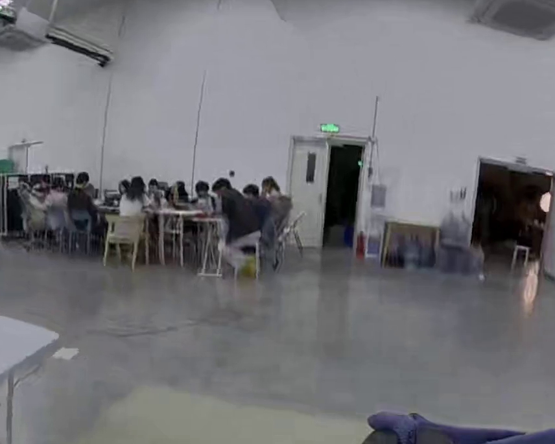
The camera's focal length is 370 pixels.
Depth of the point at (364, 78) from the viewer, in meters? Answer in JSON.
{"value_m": 6.429}

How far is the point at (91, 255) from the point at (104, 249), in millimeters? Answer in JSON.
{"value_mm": 239}

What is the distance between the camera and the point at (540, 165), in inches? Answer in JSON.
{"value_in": 223.4}

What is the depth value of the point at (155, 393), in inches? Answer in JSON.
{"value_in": 48.2}

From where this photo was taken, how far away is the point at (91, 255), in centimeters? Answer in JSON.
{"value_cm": 562.3}

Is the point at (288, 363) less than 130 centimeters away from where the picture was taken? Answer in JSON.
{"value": false}

